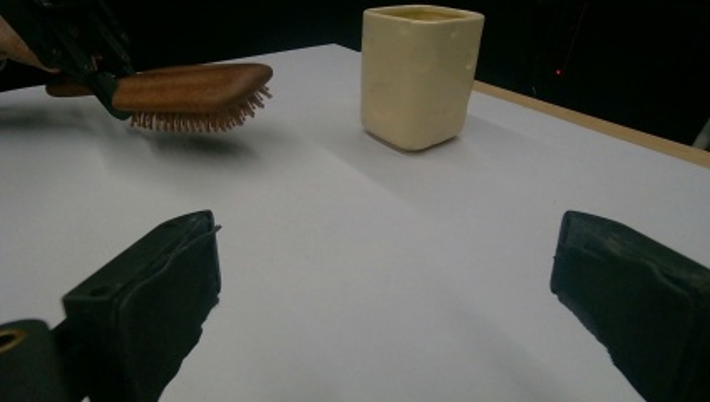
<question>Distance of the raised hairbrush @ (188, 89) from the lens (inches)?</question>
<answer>It's roughly 11.1 inches from the lens.</answer>
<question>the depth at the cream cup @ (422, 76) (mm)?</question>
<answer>Roughly 286 millimetres from the viewpoint.</answer>
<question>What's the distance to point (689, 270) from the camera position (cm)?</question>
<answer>Depth: 6.2 centimetres.</answer>
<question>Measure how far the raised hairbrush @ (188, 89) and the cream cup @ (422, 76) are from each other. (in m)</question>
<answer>I'd say 0.184 metres.</answer>
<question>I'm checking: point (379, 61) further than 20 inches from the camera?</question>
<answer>No.</answer>
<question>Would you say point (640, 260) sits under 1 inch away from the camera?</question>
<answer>No.</answer>
